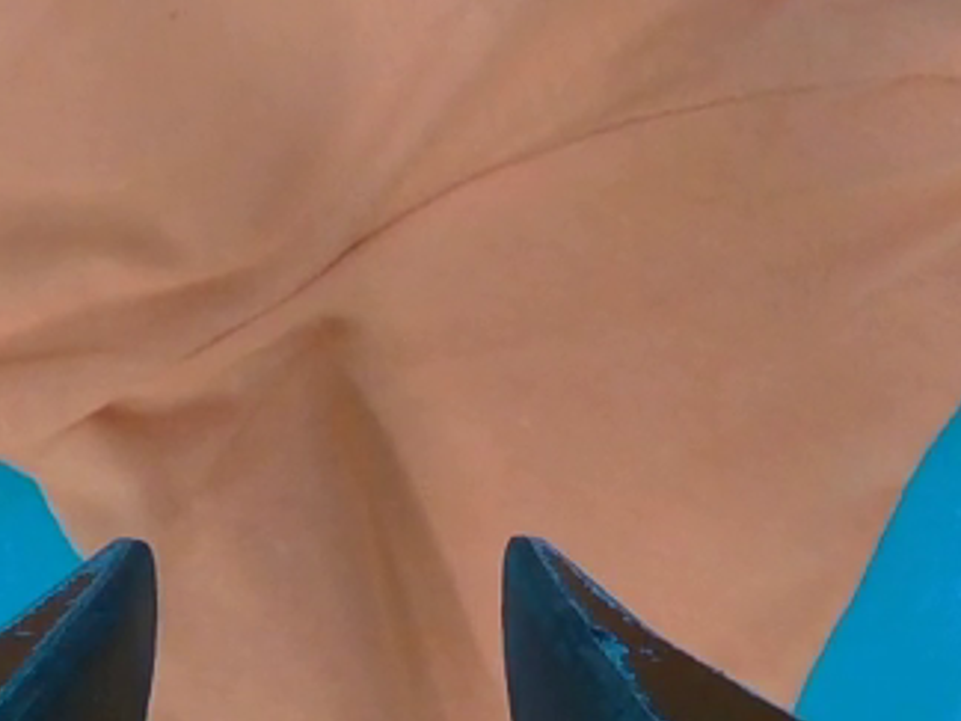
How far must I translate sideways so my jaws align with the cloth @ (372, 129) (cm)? 0.7 cm to the right
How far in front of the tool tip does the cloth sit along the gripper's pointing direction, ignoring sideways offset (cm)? approximately 8.6 cm
